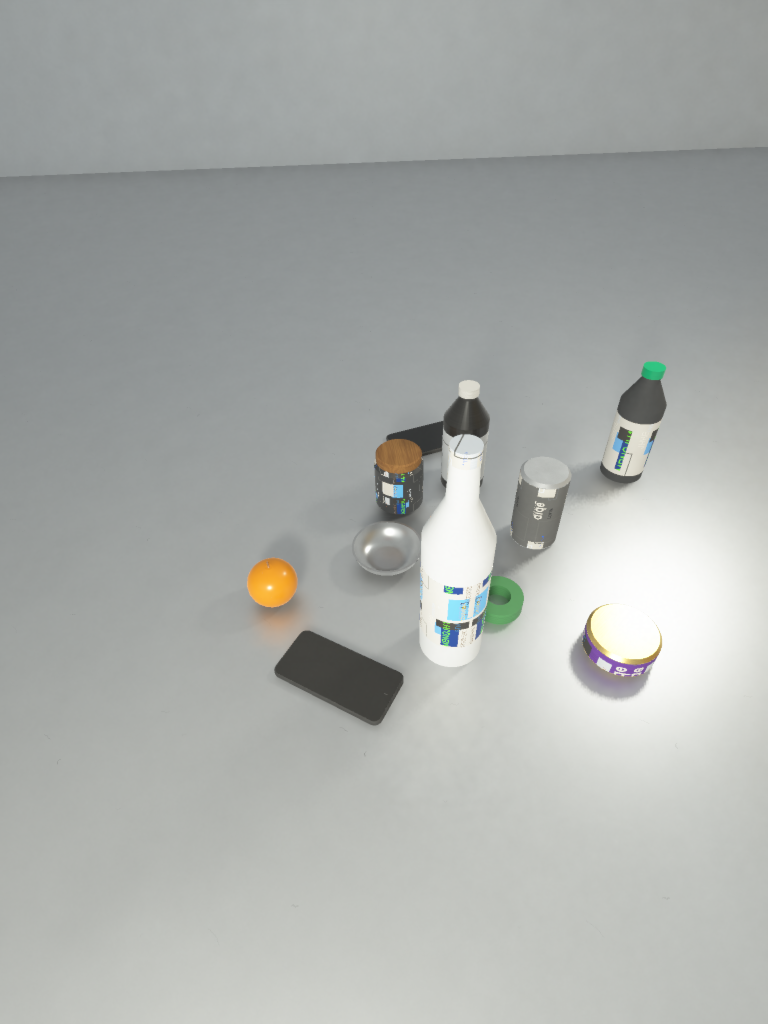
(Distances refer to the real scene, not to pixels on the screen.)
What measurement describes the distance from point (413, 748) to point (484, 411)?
1.542 feet

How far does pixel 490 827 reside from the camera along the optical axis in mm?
546

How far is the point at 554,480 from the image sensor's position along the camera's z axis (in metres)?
0.729

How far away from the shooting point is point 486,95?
93.05 inches

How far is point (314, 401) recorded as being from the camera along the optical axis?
110.9cm

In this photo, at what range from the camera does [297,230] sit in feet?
6.136

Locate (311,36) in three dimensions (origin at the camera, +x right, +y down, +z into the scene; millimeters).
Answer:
(-286, -1876, 2227)

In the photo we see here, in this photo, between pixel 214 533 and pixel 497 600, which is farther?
pixel 214 533

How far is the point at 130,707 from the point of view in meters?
0.650

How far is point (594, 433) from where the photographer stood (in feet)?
3.291

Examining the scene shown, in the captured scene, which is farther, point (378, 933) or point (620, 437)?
point (620, 437)

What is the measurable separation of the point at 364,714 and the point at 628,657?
30.4 centimetres

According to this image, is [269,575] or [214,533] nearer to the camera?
[269,575]

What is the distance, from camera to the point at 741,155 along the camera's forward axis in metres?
2.404

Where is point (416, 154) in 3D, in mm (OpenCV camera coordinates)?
(144, -1587, 2507)

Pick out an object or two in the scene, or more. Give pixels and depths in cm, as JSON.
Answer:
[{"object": "can", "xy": [621, 640], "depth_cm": 65.3}, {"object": "jar", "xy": [399, 476], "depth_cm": 81.1}]

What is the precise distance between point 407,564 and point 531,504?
0.186m

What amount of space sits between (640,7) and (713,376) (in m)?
2.006
